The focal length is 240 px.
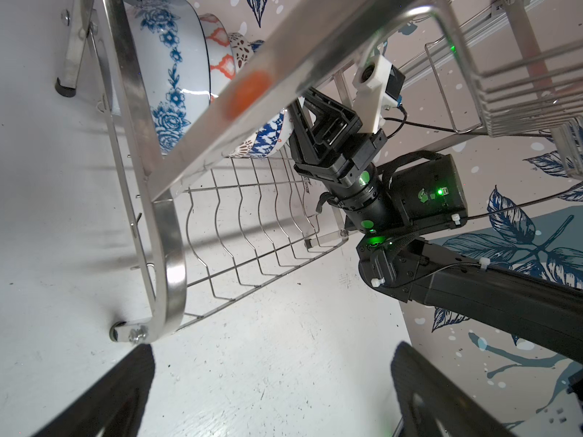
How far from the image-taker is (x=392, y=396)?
0.533m

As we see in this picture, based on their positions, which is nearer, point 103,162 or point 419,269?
point 103,162

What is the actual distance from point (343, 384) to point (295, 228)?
0.841 feet

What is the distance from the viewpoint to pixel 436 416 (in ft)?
0.249

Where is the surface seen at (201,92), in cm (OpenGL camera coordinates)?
(-6.9, 9.1, -18.2)

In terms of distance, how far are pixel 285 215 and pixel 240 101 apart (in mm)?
341

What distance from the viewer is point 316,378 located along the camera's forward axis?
15.12 inches

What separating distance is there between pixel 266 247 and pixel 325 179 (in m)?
0.152

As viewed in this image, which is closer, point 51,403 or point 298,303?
point 51,403

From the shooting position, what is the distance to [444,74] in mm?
658

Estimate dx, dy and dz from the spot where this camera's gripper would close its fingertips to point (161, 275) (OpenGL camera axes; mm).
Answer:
(-59, 21, -28)

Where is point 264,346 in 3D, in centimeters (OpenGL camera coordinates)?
(-3.7, -15.8, -32.7)

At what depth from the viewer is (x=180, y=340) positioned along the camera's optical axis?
249 mm

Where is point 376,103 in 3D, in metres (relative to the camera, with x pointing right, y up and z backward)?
(0.091, 0.117, -0.273)

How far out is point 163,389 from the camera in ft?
0.743

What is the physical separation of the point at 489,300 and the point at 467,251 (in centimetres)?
44.1

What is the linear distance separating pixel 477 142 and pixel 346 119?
0.538 meters

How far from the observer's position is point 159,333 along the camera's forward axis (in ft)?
0.458

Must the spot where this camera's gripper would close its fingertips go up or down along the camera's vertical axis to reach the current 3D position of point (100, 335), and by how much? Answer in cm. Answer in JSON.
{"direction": "down", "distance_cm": 4.5}

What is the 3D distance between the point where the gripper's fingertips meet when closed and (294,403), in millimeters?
306

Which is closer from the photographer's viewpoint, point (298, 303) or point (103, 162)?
point (103, 162)

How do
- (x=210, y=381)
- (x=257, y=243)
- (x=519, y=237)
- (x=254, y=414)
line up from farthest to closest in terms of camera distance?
(x=519, y=237)
(x=257, y=243)
(x=254, y=414)
(x=210, y=381)

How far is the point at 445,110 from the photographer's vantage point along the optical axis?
0.662 m

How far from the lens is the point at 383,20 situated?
0.224ft

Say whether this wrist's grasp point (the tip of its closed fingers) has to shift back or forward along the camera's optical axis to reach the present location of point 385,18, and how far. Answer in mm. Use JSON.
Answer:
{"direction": "back", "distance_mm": 27}

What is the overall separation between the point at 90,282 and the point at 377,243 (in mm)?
300

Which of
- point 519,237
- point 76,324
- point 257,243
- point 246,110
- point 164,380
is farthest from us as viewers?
point 519,237
